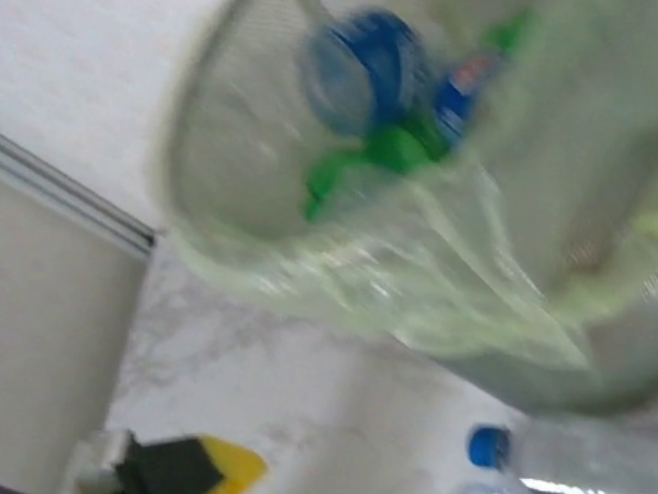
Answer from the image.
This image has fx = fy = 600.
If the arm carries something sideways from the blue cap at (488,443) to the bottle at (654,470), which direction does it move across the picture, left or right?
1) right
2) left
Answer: 1)
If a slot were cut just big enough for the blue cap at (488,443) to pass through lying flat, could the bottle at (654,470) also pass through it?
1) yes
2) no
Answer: 2)
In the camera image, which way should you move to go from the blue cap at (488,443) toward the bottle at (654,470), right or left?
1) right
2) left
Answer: 1)
